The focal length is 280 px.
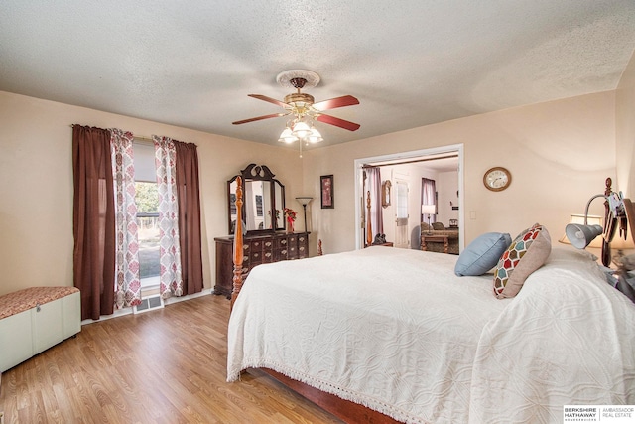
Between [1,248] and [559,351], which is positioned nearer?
[559,351]

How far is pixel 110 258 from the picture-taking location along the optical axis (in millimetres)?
3371

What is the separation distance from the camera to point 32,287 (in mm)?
2955

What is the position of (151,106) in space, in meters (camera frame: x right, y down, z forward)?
(-1.88, -1.19, 3.22)

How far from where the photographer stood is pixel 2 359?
2.23m

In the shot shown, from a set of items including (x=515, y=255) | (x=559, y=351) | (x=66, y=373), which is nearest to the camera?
(x=559, y=351)

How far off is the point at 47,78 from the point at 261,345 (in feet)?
9.70

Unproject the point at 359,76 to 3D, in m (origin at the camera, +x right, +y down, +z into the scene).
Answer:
(0.37, -1.20, 2.52)

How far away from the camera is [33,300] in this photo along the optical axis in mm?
2551

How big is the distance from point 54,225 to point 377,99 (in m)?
3.79

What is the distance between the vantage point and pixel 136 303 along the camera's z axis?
3.57 meters

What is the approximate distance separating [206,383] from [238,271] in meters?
0.84

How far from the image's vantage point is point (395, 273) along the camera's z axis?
2.15 metres

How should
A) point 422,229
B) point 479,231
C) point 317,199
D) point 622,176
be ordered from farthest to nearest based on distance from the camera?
point 422,229, point 317,199, point 479,231, point 622,176

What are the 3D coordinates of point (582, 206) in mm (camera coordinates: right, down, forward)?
(2861, -64, 3061)

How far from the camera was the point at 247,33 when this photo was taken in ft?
6.15

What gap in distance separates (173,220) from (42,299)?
158 centimetres

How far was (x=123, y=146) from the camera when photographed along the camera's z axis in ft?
11.6

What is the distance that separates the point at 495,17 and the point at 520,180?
7.46 ft

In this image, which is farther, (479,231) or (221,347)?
(479,231)

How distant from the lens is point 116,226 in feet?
11.3

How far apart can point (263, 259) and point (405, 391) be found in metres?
3.44

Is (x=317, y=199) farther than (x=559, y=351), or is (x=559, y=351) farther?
(x=317, y=199)
